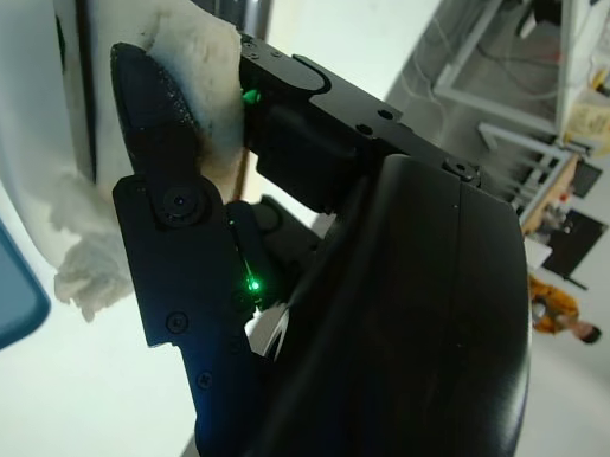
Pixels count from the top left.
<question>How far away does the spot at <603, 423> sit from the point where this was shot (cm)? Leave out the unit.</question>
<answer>303.0</answer>
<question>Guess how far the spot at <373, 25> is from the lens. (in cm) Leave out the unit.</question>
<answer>46.5</answer>
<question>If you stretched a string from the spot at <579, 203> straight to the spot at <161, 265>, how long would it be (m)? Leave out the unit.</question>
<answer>4.668</answer>
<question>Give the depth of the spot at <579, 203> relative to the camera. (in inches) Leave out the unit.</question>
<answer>149.8</answer>
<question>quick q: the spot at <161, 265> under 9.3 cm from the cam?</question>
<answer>Yep.</answer>
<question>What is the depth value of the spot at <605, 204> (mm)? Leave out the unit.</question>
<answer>3706</answer>
